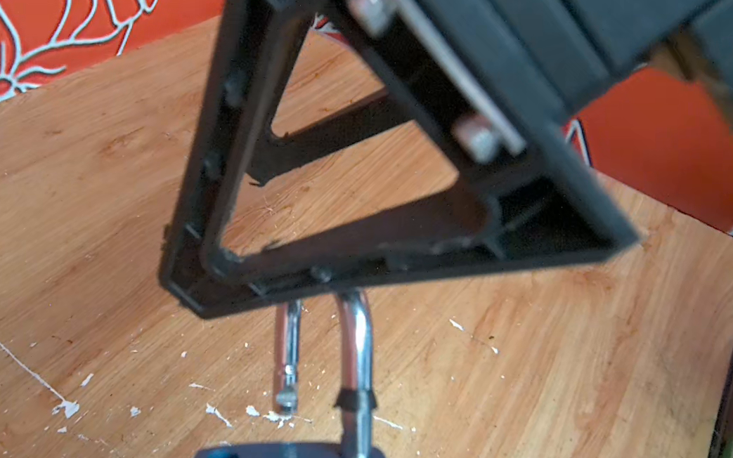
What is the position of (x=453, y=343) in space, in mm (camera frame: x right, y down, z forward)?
(65, 86, 394)

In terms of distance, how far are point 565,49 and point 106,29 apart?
2.227 ft

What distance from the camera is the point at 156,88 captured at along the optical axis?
21.70 inches

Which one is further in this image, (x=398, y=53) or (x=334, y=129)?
(x=334, y=129)

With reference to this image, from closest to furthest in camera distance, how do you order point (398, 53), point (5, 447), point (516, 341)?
point (398, 53), point (5, 447), point (516, 341)

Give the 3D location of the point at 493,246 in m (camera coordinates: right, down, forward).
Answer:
(0.019, 0.003, 0.078)

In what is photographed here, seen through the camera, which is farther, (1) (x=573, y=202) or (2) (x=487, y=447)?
(2) (x=487, y=447)

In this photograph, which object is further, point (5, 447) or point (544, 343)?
point (544, 343)

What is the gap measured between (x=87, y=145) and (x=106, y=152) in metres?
0.024

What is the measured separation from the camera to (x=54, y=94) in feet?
1.661

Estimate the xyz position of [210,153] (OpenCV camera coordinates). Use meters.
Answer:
(-0.027, -0.012, 0.078)

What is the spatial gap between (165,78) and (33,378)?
1.273 ft

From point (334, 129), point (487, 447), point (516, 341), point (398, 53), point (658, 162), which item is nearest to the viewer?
point (398, 53)

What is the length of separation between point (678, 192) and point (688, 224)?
0.094 metres

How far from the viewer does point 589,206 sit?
68 mm

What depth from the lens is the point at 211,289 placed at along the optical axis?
93mm

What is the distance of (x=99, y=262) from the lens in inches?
14.60

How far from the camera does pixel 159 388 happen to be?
12.34 inches

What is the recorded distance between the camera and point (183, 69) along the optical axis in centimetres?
58.6

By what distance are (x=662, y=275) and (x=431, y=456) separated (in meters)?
0.297

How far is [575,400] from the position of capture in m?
0.383

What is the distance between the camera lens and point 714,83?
6.7cm

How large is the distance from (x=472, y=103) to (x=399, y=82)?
0.011m
